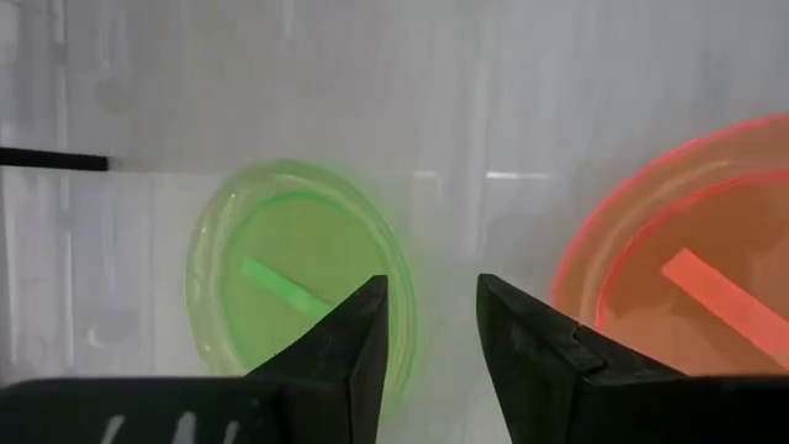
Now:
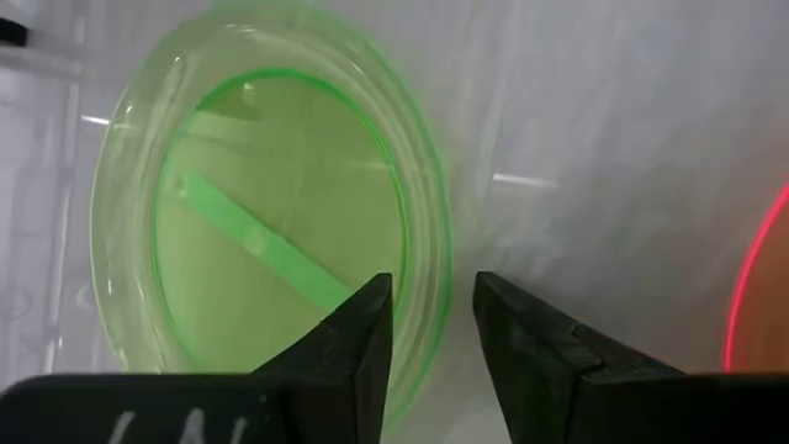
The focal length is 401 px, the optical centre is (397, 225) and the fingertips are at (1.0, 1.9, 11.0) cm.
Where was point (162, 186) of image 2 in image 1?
[227, 264]
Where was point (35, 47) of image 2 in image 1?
[115, 170]
